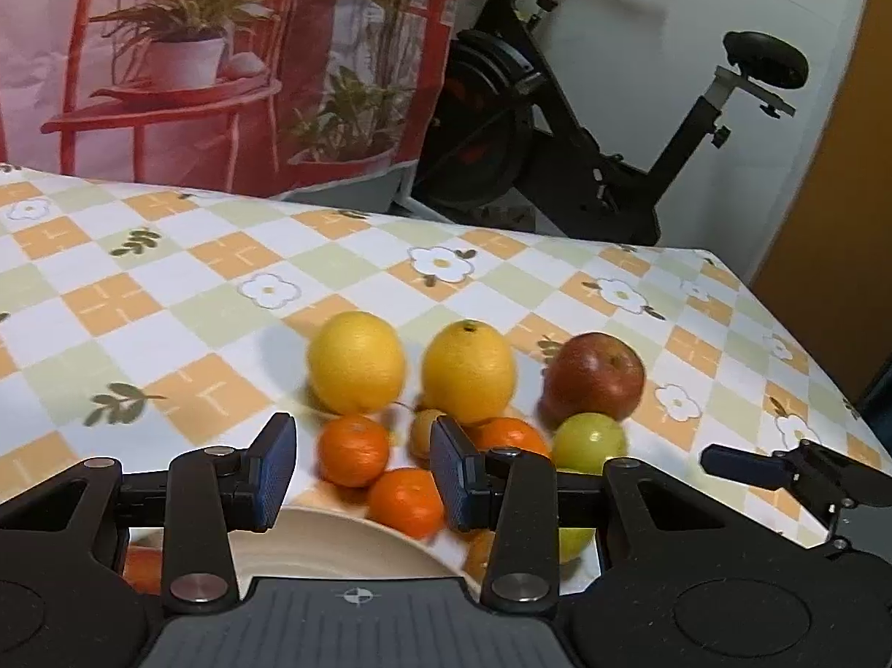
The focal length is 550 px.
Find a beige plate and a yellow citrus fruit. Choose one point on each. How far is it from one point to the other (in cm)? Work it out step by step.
Beige plate: pixel (311, 544), depth ≈ 21.9 cm
Yellow citrus fruit: pixel (355, 356), depth ≈ 28.3 cm
Difference across the image ≈ 7.8 cm
Depth difference = 28.3 - 21.9 = 6.4 cm
Straight-line distance = sqrt(difference across the image^2 + depth difference^2) = sqrt(7.8^2 + 6.4^2) = 10.1 cm
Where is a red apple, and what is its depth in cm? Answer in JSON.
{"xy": [595, 373], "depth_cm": 29.6}
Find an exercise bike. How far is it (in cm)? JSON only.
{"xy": [485, 146], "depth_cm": 135.2}
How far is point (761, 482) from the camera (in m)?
0.224
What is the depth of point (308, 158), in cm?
111.0
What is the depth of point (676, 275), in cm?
53.9
